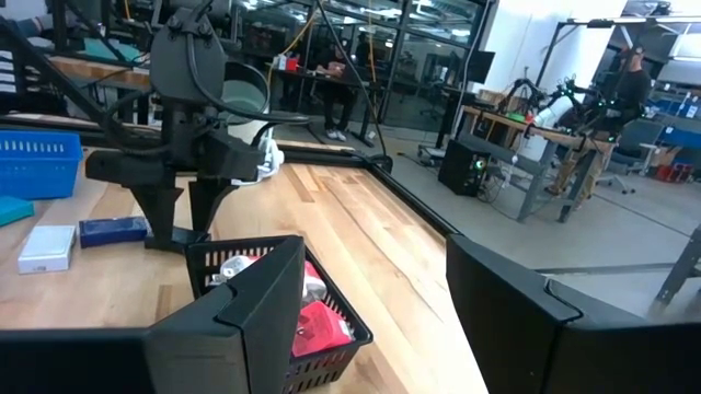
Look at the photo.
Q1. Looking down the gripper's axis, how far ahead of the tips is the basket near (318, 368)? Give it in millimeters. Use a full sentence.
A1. The forward offset of the basket near (318, 368) from the gripper's fingertips along the gripper's pointing direction is 97 millimeters.

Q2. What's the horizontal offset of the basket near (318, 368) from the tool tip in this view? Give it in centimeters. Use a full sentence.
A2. To line the gripper up with the basket near (318, 368), it needs to move 3.3 centimeters left.

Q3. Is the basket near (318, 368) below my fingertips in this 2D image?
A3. Yes.

